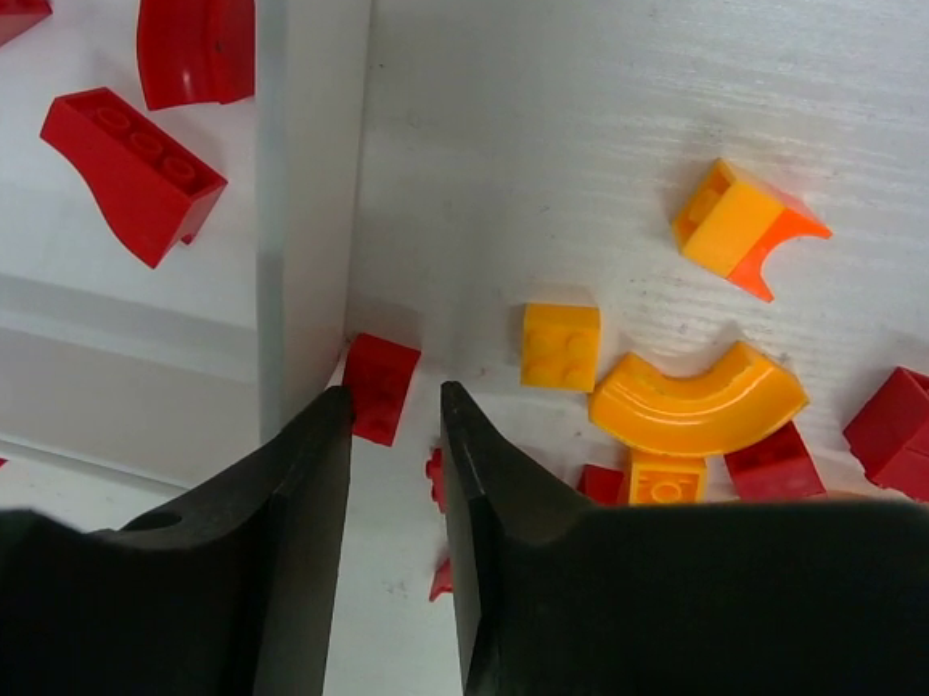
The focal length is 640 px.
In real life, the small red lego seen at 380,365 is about one inch long.
